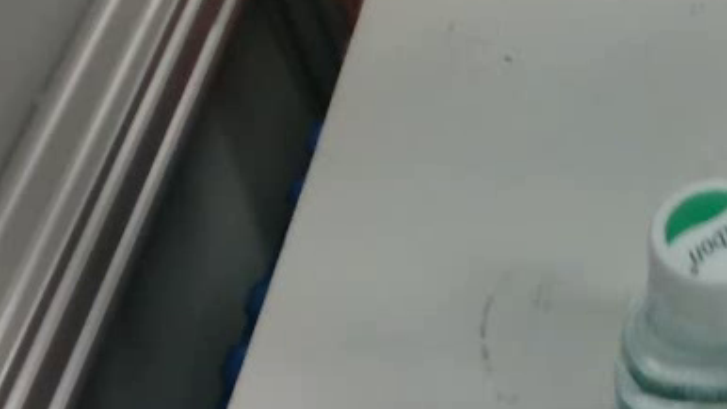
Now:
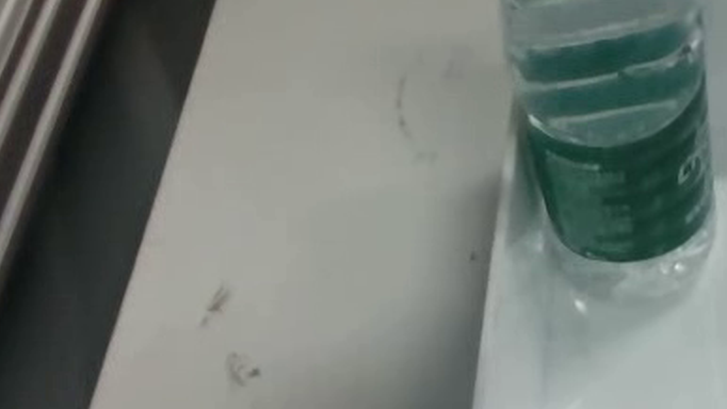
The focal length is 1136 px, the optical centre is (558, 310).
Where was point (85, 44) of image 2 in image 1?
[164, 177]
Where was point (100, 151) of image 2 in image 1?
[167, 261]
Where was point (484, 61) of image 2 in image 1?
[575, 291]
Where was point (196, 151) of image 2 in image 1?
[272, 360]
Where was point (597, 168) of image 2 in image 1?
out of view
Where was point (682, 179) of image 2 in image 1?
out of view
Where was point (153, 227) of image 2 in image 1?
out of view
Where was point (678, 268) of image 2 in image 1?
out of view
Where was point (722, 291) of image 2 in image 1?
out of view
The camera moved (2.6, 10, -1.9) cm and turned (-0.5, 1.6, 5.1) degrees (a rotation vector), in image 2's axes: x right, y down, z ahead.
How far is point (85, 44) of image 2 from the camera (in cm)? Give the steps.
In image 1: (164, 177)
Lens distortion: small
With the camera's turn undone = (164, 177) rotated by (0.5, -1.6, -5.1) degrees = (117, 203)
Parallax in y = 203 - 44 = 159 px
Pixels from centre = 203 - 310 = -107 px
Depth = (focal length · move down - pixels from centre · move ahead) / parallax = (1136 · 10 - (-107) · (-1.9)) / 159 = (11360 - 203.3) / 159 = 11156.7 / 159 = 70.2 cm
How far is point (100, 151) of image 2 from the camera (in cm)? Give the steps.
In image 1: (167, 261)
Lens distortion: small
With the camera's turn undone = (167, 261) rotated by (0.5, -1.6, -5.1) degrees = (128, 287)
Parallax in y = 287 - 151 = 136 px
Pixels from centre = 287 - 310 = -23 px
Depth = (focal length · move down - pixels from centre · move ahead) / parallax = (1136 · 10 - (-23) · (-1.9)) / 136 = (11360 - 43.7) / 136 = 11316.3 / 136 = 83.2 cm
